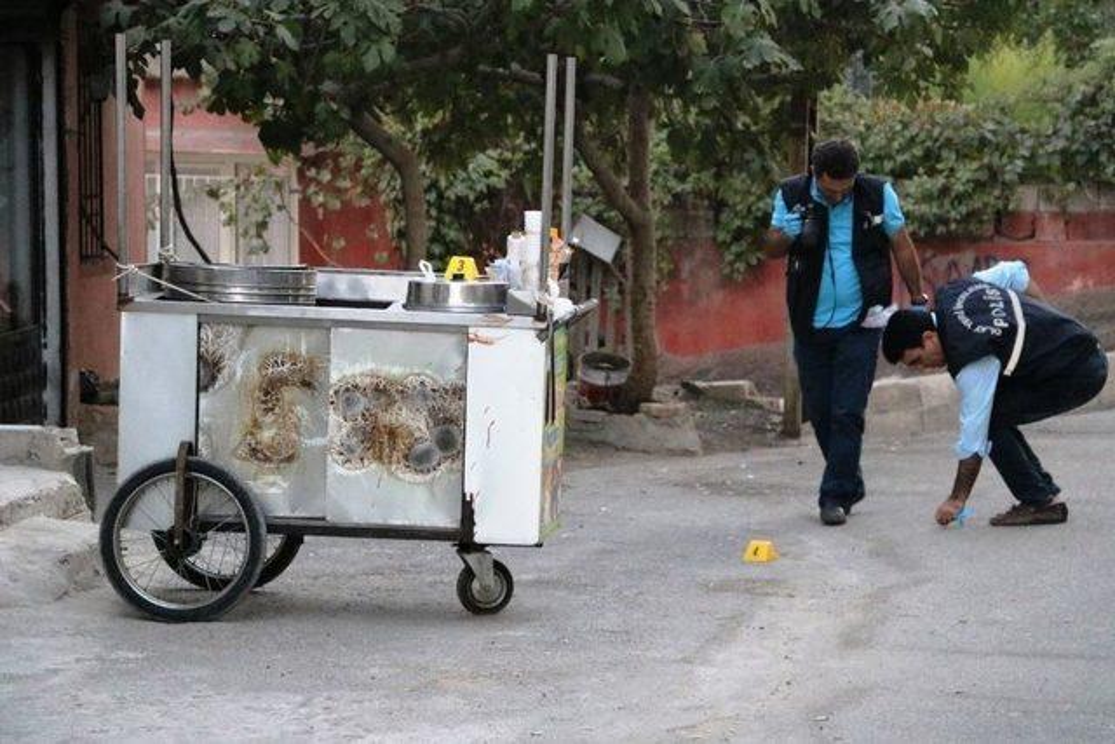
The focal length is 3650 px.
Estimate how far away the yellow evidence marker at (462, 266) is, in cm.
1351.4
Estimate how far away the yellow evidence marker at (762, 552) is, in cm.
1594.7
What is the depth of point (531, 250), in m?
13.673
